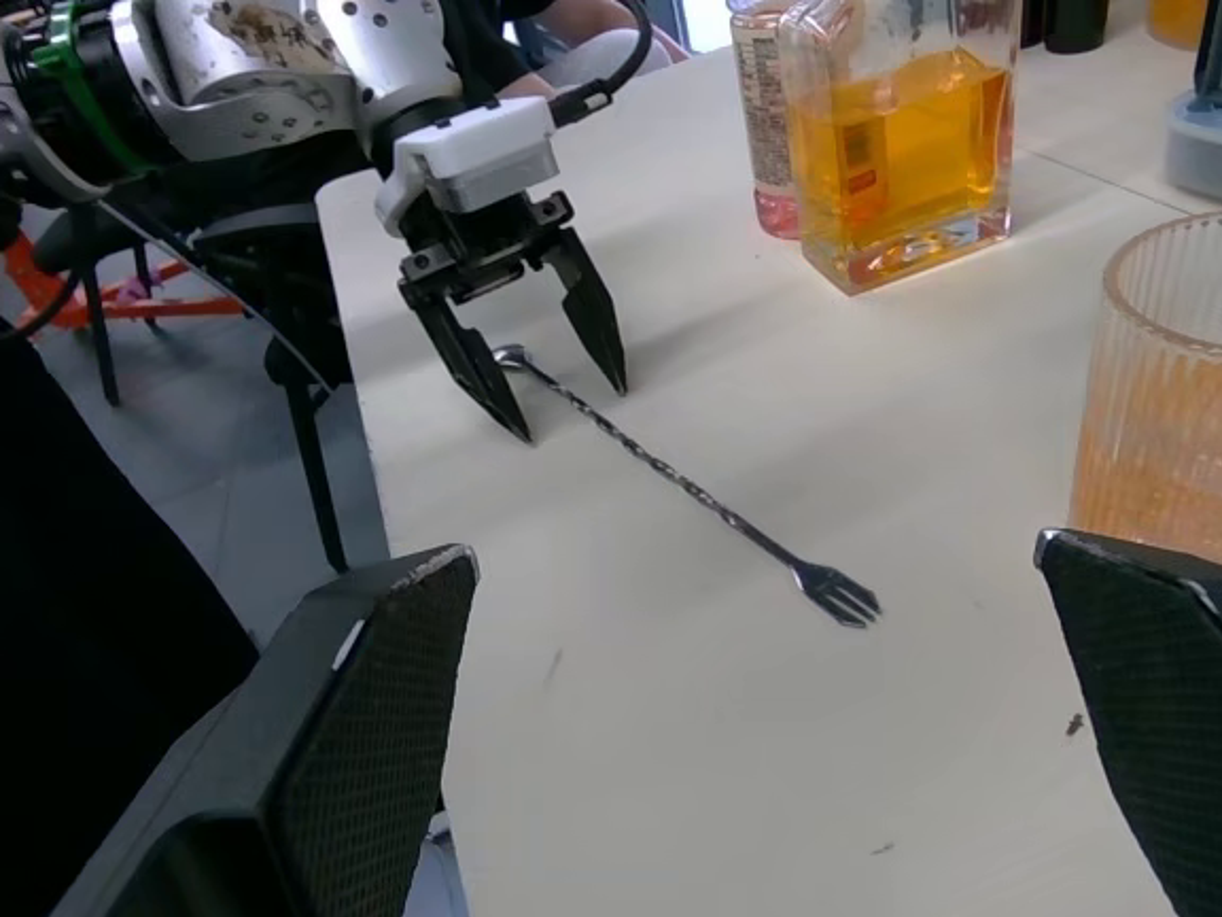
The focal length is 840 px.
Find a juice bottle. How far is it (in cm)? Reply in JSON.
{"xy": [898, 85], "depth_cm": 34.3}
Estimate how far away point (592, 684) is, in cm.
25.2
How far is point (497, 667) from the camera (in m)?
0.262
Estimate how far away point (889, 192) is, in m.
0.367
